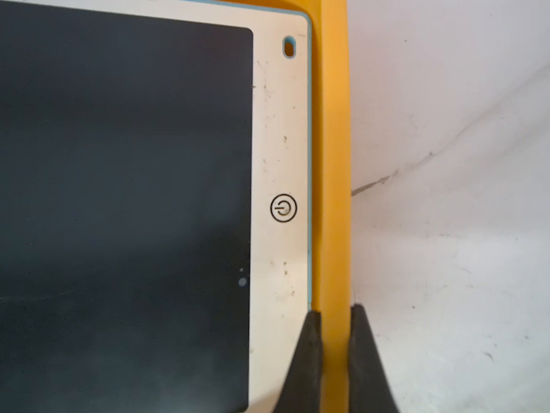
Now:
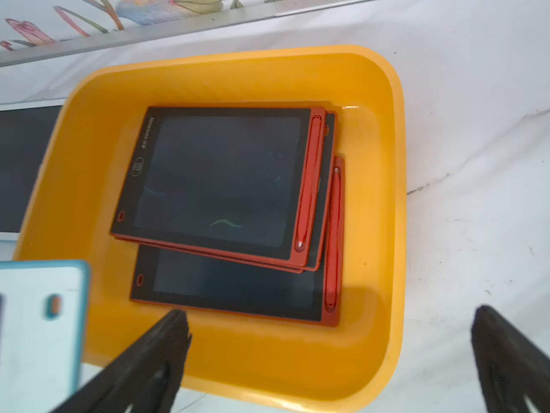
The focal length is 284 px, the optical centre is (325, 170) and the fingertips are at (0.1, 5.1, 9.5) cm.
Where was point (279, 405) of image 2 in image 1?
out of view
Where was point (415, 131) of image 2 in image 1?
[377, 75]
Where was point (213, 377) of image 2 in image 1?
out of view
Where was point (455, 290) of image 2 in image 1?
[435, 351]
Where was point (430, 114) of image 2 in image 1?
[403, 43]
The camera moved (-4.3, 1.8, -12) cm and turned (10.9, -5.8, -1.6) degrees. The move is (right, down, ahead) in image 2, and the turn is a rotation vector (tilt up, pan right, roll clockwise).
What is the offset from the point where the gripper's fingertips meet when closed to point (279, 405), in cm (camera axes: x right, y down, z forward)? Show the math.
In image 1: out of view, so can't triangulate
Depth by eye ~ 18.3 cm
Right of the camera ~ -3.0 cm
Down from the camera ~ 14.2 cm
Offset = (right, down, depth) - fingertips = (-3.0, 14.2, 18.3) - (0.1, 5.1, 9.5) = (-3.1, 9.1, 8.8) cm
Between the fingers? no
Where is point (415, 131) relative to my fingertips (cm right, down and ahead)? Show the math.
In image 1: (377, 75)
Lens distortion: small
With the camera's turn undone = (377, 75) rotated by (-10.9, 5.8, 1.6) degrees = (406, 132)
Parallax in x = 406 - 415 = -9 px, too small to triangulate
Depth by eye ~ 27.9 cm
Right of the camera ~ 8.9 cm
Down from the camera ~ -3.5 cm
Offset = (right, down, depth) - fingertips = (8.9, -3.5, 27.9) - (0.1, 5.1, 9.5) = (8.8, -8.6, 18.4) cm
Between the fingers? no
